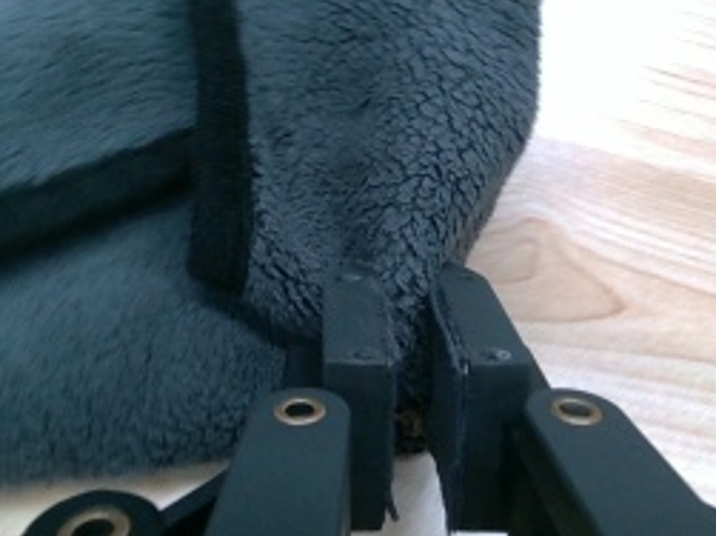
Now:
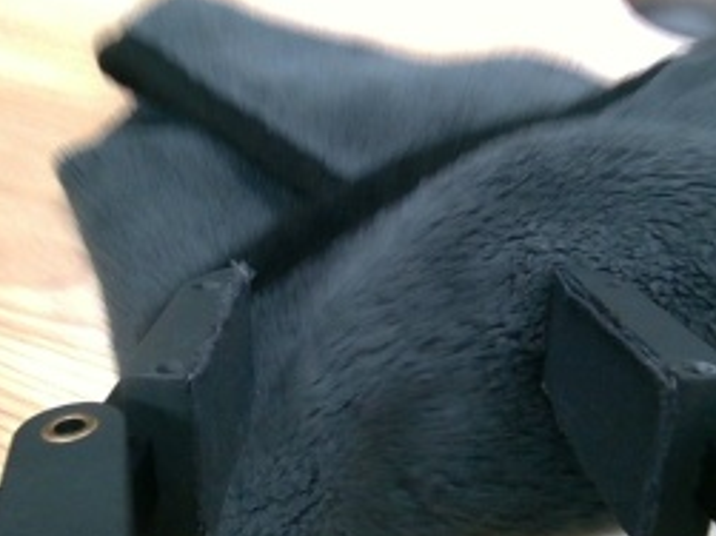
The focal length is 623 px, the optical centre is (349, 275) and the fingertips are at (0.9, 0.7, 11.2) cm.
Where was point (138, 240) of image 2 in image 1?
out of view
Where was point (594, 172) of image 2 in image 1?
[39, 178]
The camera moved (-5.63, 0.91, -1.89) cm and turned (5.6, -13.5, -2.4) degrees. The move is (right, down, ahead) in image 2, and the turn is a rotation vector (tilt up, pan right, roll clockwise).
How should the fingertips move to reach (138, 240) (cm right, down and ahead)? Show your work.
Match in image 1: out of view, so can't triangulate
Depth by eye ≈ 16.1 cm
Right of the camera = (x - centre x) × depth / focal length = (138 - 349) × 16.1 / 623 = -5.5 cm
Down from the camera = (y - centre y) × depth / focal length = (240 - 275) × 16.1 / 623 = -0.9 cm
Offset = (right, down, depth) - fingertips = (-5.5, -0.9, 16.1) - (0.9, 0.7, 11.2) = (-6.4, -1.6, 4.9) cm
Would closing now pinch that exact spot? no
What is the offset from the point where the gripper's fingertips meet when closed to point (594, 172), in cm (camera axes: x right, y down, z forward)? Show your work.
Match in image 1: (39, 178)
Lens distortion: small
Without the rotation = (39, 178) rotated by (-5.6, 13.5, 2.4) degrees = (211, 236)
Shift in x = 211 - 594 = -383 px
Pixels from centre = 211 - 349 = -138 px
Depth = (focal length × move right - pixels from centre × move ahead) / shift = (623 × (-5.63) - (-138) × (-1.89)) / (-383) = (-3507.49 - 260.82) / (-383) = -3768.31 / (-383) = 9.8 cm
Right of the camera = (x - centre x) × depth / focal length = (594 - 349) × 9.8 / 623 = 3.9 cm
Down from the camera = (y - centre y) × depth / focal length = (172 - 275) × 9.8 / 623 = -1.6 cm
Offset = (right, down, depth) - fingertips = (3.9, -1.6, 9.8) - (0.9, 0.7, 11.2) = (3.0, -2.3, -1.4) cm
Would closing now pinch that exact spot? no
